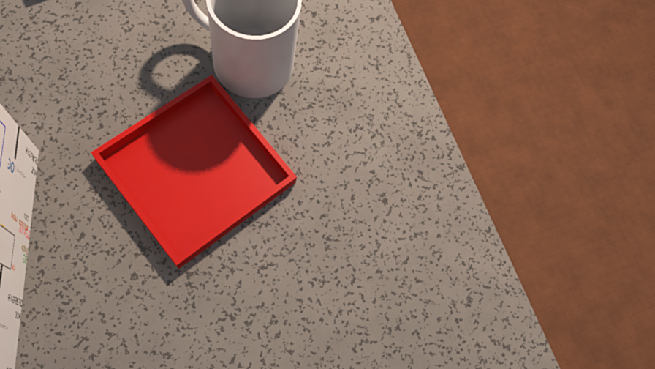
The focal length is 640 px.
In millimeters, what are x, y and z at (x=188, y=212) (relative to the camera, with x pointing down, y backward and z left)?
(25, -561, 122)

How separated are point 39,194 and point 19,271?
72 mm

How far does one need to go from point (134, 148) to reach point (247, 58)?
0.439 feet

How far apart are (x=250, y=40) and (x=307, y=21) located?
0.144 m

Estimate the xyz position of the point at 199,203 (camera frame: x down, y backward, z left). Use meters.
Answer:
(0.017, -0.565, 0.113)

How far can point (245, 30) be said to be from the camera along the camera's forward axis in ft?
2.054

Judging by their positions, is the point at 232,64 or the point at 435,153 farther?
the point at 435,153

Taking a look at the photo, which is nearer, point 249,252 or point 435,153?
point 249,252

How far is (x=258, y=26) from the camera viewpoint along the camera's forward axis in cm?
62.6

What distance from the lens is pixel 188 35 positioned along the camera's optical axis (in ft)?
2.040

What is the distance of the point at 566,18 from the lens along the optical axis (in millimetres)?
1756

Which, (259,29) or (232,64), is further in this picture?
(259,29)

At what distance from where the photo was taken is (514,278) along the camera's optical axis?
22.76 inches

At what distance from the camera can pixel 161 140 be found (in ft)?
1.904

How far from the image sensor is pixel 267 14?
1.979 feet

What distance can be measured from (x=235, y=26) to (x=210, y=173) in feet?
0.488

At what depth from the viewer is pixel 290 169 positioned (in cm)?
57.1
